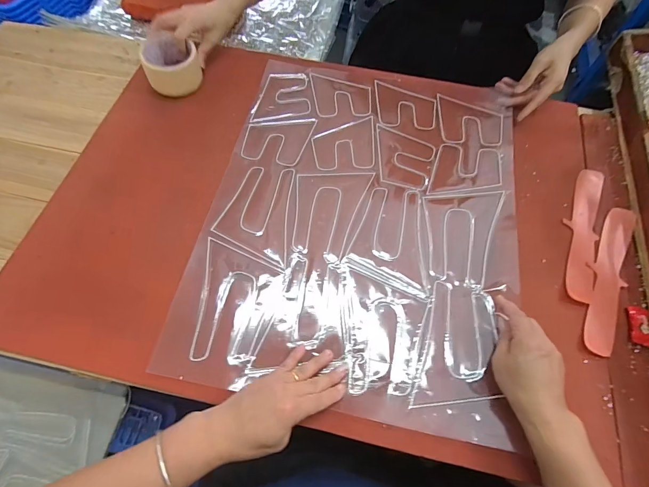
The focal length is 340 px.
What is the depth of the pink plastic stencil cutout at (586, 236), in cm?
49.5
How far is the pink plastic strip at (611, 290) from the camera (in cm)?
46.7
